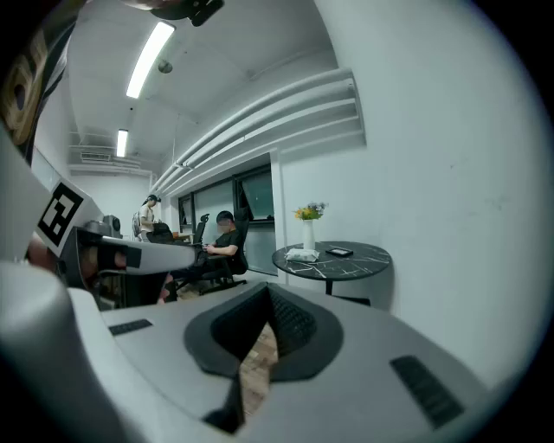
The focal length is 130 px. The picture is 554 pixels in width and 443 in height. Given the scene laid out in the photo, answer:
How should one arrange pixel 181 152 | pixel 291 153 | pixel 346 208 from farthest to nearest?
pixel 181 152
pixel 291 153
pixel 346 208

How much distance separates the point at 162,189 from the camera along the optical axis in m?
3.120

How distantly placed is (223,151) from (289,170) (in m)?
1.112

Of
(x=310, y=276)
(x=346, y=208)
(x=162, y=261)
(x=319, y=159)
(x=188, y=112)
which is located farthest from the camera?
(x=188, y=112)

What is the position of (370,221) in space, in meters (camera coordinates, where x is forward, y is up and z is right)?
(1.031, -0.010, 0.935)

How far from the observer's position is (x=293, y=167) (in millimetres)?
1431

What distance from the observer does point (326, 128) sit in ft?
3.895

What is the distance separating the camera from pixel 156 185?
2.754 m

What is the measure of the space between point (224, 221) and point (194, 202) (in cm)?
227.7

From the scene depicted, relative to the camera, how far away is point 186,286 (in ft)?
5.625

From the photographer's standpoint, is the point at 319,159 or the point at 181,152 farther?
the point at 181,152

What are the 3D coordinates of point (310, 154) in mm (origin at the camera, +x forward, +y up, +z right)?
(1315, 728, 443)

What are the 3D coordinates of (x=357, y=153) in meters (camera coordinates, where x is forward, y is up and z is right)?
(1.062, 0.658, 0.857)

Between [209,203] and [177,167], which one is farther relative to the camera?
[209,203]

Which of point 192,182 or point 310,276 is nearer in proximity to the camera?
point 310,276

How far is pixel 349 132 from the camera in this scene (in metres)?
1.073

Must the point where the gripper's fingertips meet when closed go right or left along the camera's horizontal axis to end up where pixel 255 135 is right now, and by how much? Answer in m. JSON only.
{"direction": "left", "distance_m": 0.179}

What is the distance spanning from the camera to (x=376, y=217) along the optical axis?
100.3cm

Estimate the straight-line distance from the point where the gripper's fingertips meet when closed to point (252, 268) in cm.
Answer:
232.9

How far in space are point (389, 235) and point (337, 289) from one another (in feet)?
2.511

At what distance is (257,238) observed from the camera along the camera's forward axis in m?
2.164

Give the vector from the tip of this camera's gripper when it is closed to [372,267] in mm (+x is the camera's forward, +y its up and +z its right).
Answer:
(408, -179, 504)

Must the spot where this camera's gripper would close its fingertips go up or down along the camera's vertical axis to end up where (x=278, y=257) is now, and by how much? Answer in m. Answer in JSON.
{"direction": "down", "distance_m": 0.209}

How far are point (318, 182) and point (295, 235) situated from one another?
2.085 feet

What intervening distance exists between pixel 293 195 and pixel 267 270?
132.3cm

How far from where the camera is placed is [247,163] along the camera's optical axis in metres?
1.849

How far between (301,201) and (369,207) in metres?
0.690
